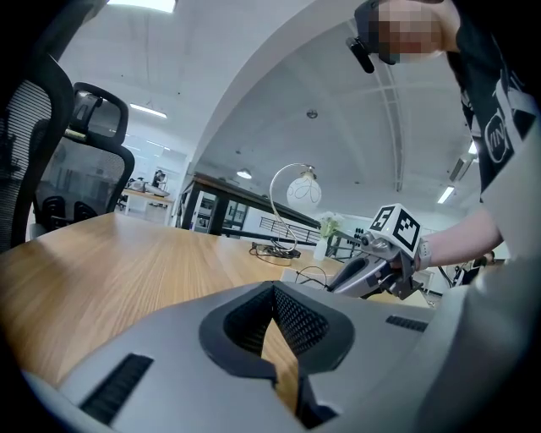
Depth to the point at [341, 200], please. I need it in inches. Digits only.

224.1

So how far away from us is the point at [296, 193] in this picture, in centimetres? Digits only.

44.3

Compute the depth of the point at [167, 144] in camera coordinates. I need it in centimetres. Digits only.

341.8

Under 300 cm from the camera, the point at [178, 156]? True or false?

false

